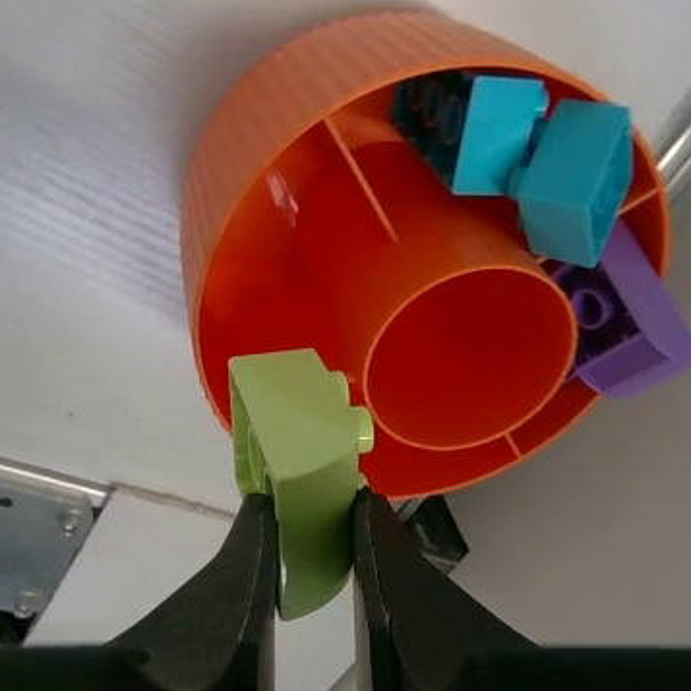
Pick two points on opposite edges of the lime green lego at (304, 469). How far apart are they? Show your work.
True size ≈ 5.0 cm
Edges: (298, 350), (312, 609)
Size in pixels = √((312 − 298)² + (609 − 350)²) = 259 px
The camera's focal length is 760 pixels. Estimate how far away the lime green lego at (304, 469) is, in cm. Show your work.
Distance from the camera = focal length × true size / size in pixels = 760 × 5.0 / 259 = 14.7 cm
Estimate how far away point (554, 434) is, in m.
0.273
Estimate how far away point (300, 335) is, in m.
0.266
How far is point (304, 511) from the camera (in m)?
0.131
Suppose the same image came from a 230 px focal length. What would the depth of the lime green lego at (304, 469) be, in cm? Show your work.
Distance from the camera = focal length × true size / size in pixels = 230 × 5.0 / 259 = 4.4 cm
